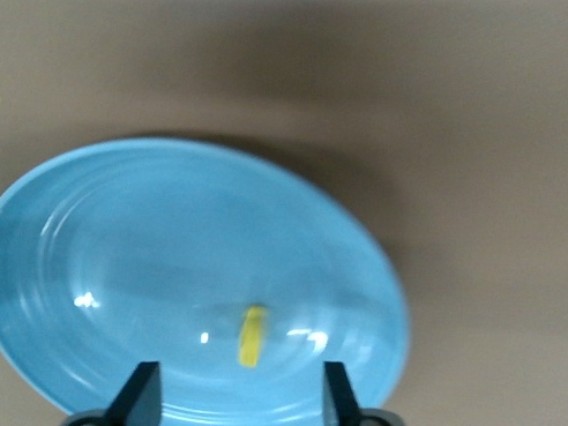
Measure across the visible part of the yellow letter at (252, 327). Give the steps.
Real size ≈ 3.2 cm
Endpoints: (246, 366), (256, 305)
Apparent size = √((256 − 246)² + (366 − 305)²) = 62 px
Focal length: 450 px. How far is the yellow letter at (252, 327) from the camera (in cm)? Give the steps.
Distance = focal length × real size / apparent size = 450 × 3.2 / 62 = 23.2 cm
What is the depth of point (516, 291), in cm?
20.8
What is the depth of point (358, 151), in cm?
17.9
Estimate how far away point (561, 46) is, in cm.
15.2
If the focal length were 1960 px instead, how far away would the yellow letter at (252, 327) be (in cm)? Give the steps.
Distance = focal length × real size / apparent size = 1960 × 3.2 / 62 = 101.2 cm
